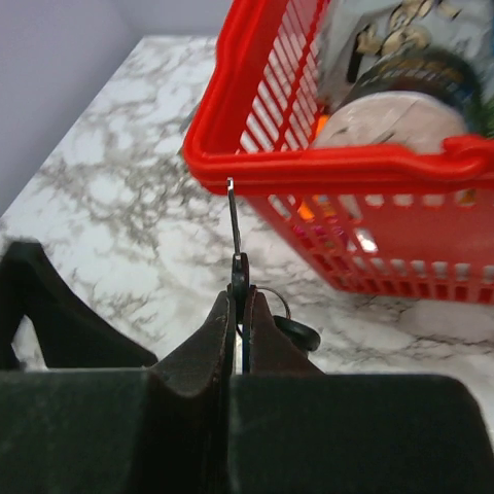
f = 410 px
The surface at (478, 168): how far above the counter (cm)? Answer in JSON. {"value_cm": 24}
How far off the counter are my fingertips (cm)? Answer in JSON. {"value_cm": 26}
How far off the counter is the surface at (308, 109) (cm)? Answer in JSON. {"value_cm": 13}
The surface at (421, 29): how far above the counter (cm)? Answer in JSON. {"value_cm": 18}
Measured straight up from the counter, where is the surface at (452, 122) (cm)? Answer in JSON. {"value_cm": 19}
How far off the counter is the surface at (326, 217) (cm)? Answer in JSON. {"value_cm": 18}
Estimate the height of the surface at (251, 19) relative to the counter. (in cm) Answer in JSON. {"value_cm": 23}
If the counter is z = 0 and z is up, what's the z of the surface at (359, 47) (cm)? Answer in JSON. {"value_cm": 18}
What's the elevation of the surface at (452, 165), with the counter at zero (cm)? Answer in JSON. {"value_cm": 24}
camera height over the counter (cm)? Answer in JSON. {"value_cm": 39}
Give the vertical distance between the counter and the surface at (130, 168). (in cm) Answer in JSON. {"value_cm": 0}
